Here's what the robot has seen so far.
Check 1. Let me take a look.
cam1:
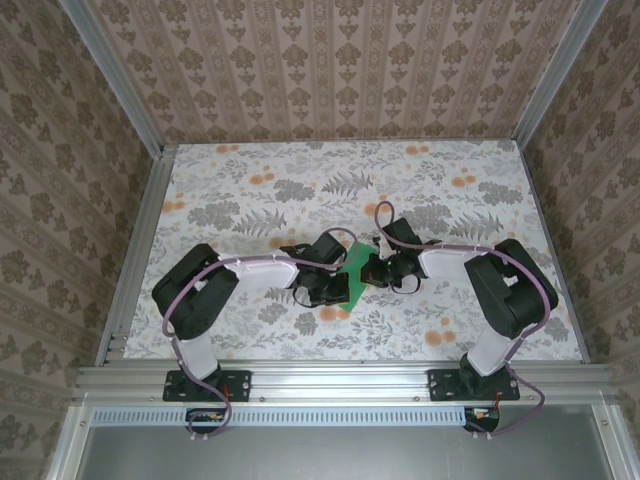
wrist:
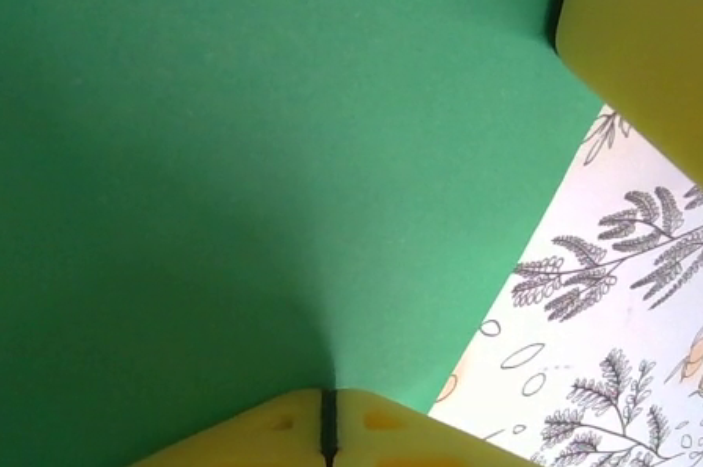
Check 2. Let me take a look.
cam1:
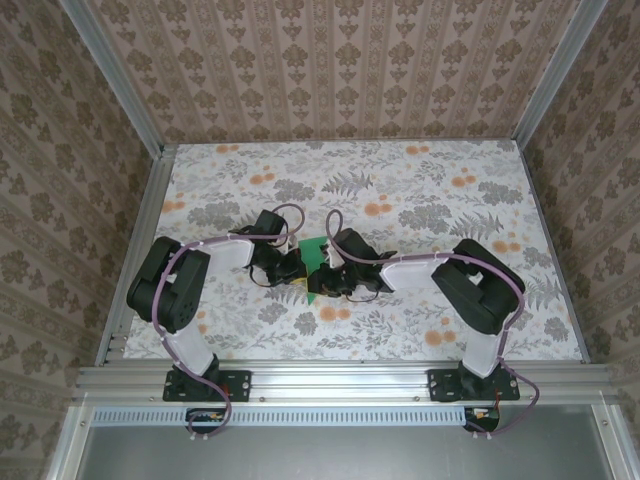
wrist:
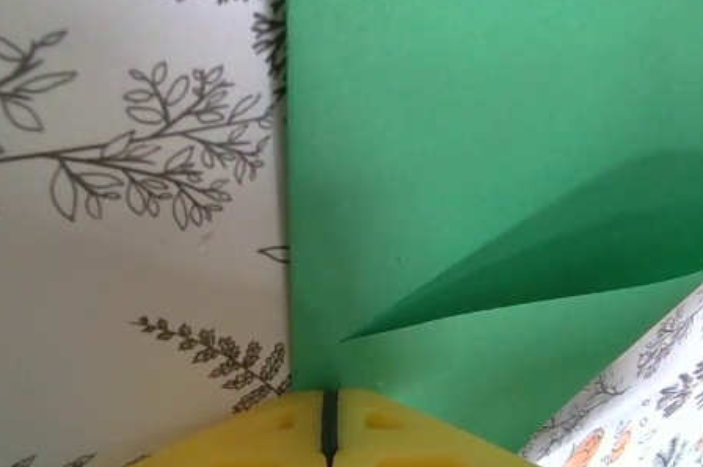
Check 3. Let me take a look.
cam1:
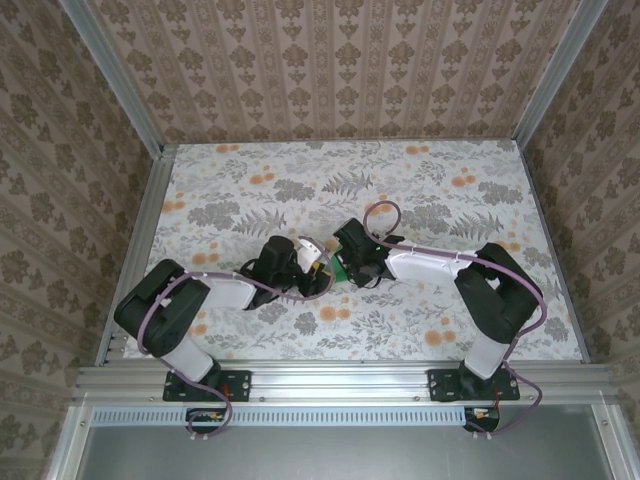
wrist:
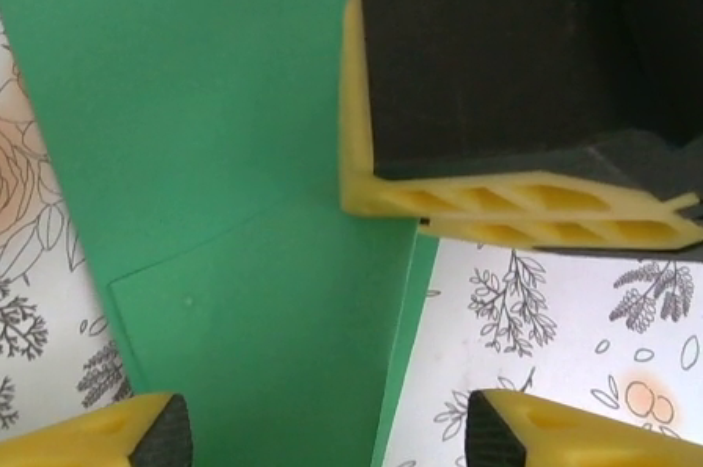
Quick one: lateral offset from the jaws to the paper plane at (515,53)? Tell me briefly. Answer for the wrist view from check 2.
Best guess: 2.6 centimetres to the right.
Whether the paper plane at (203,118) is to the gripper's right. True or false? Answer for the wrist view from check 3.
False
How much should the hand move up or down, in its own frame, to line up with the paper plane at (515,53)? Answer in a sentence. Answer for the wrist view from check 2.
I'd say 5.3 centimetres up.
